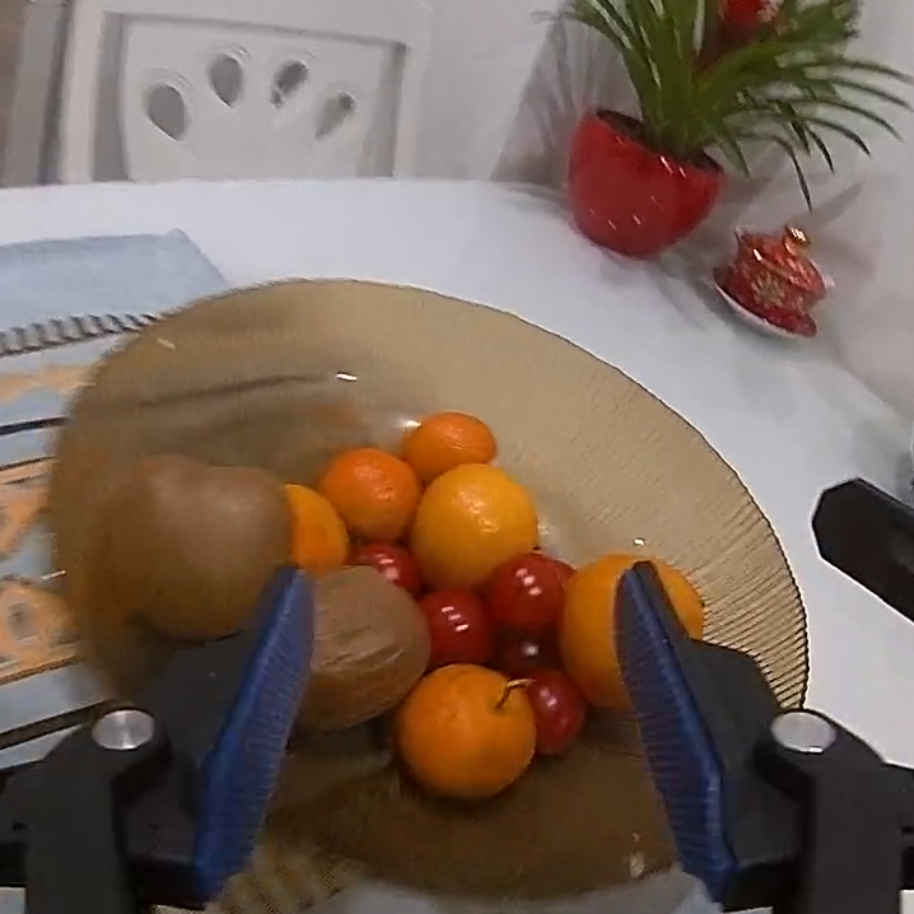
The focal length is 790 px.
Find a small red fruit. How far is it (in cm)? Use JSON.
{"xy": [554, 694], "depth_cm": 25.8}
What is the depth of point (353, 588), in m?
0.248
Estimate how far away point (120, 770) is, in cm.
6.6
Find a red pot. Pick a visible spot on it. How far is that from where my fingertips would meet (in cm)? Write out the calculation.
Where the fingertips would meet: pixel (459, 592), depth ≈ 13.1 cm
Red pot: pixel (638, 200), depth ≈ 70.4 cm
Forward = object depth − fingertip depth = 70.4 − 13.1 = 57.3 cm
Right of the fingertips ≈ 16.5 cm
Down from the fingertips ≈ -20.8 cm
Total distance = √(forward² + right² + down²) = √(57.3² + 16.5² + (-20.8)²) = 63.2 cm
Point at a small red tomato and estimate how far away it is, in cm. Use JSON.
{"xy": [461, 630], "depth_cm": 27.0}
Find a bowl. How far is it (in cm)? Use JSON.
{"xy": [270, 378], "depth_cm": 33.4}
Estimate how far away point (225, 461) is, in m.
0.321
